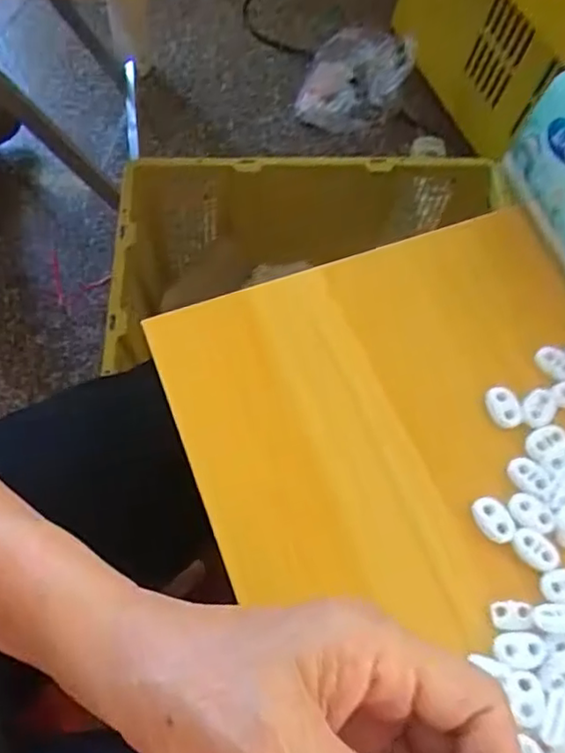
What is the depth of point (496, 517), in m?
0.294
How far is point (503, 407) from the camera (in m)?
0.316
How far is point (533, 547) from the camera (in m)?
0.288
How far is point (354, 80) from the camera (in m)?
1.014
